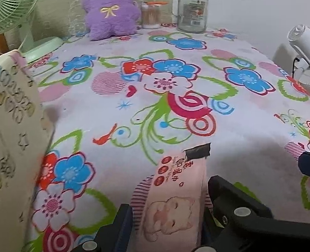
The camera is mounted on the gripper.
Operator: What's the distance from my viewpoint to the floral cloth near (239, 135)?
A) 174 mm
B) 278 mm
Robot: A
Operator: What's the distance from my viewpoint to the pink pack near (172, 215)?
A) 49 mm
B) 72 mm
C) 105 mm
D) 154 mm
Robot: C
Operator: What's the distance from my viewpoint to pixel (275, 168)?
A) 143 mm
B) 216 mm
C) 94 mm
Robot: A
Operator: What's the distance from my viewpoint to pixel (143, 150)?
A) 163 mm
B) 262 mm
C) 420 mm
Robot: A
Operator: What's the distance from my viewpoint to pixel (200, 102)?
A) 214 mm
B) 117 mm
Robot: A
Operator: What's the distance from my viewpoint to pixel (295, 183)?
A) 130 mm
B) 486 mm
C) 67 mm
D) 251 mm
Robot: A
